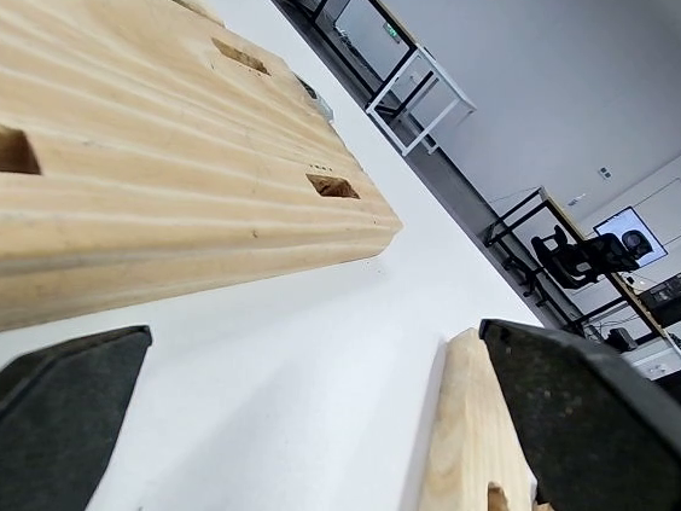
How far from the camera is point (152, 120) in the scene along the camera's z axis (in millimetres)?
110

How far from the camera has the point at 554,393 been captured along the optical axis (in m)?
0.069

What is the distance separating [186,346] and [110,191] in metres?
0.048

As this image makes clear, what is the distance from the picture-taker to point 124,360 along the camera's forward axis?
0.235ft

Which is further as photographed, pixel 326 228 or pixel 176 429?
pixel 326 228

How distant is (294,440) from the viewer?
112 millimetres

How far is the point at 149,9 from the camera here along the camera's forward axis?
0.539 ft

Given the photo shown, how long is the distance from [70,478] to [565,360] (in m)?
0.091

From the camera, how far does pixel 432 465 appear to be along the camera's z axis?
0.466ft

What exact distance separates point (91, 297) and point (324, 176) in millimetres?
120

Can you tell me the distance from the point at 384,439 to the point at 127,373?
0.103 meters

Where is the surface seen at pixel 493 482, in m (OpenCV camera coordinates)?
(0.059, 0.087, 0.135)

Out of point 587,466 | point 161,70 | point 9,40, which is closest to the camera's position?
point 587,466

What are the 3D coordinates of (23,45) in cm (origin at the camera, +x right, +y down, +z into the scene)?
(-7.7, -5.1, 9.0)

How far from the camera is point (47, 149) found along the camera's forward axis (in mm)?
76

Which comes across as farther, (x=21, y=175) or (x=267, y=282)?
(x=267, y=282)

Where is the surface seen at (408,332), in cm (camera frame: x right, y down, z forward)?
(3.9, 4.4, 20.5)

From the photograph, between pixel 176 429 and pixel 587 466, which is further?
pixel 176 429

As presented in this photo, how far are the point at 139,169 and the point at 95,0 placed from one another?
0.090 metres

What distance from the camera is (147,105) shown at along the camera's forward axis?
114 mm

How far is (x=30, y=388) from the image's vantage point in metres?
0.052

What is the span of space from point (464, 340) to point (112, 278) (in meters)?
0.187

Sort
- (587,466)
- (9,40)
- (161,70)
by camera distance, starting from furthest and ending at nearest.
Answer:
(161,70), (9,40), (587,466)
